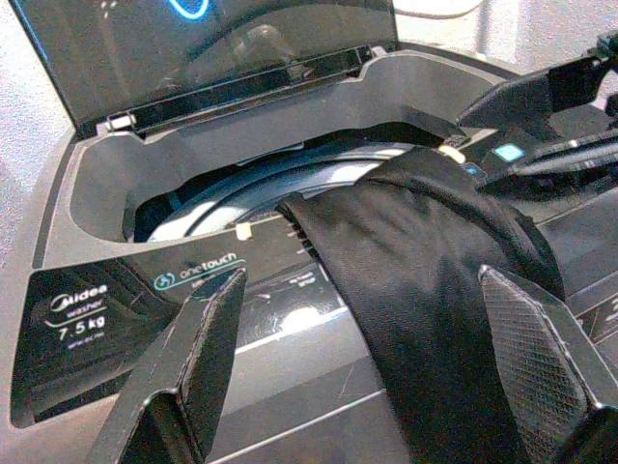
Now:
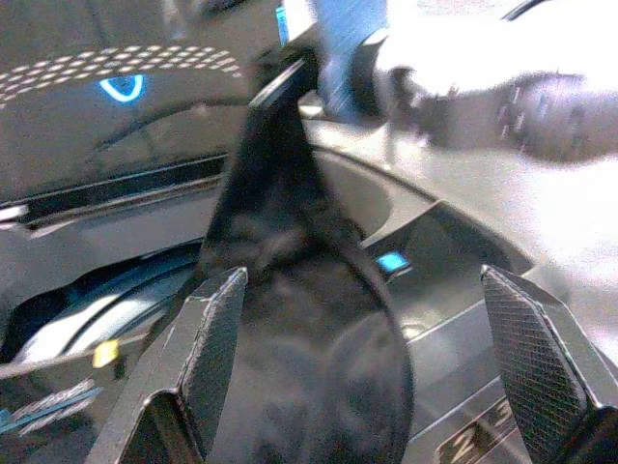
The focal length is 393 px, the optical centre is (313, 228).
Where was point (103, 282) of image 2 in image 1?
[203, 188]
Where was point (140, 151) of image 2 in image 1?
[230, 57]
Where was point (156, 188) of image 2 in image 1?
[246, 97]
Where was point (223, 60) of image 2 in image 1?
out of view
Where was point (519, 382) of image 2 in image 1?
on the gripper
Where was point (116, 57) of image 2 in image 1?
out of view
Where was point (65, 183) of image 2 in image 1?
[165, 92]
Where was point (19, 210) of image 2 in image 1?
[129, 119]
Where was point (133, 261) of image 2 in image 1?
[227, 169]
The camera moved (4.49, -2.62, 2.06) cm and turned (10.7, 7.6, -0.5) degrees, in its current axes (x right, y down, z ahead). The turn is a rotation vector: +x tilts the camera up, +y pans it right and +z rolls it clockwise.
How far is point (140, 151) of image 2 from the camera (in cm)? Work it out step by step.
In image 1: (230, 57)
Lens distortion: small
Without the rotation = (230, 57) rotated by (-10.7, -7.6, 0.5) degrees = (182, 133)
Parallax in x = 182 − 140 = 42 px
Pixels from centre = 182 − 313 = -131 px
Depth = (focal length × move right − pixels from centre × move ahead) / parallax = (393 × 4.49 − (-131) × 2.06) / 42 = (1764.57 − (-269.86)) / 42 = 2034.43 / 42 = 48.4 cm
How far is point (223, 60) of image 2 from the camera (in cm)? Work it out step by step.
In image 1: out of view, so can't triangulate
Depth by eye ≈ 49.0 cm
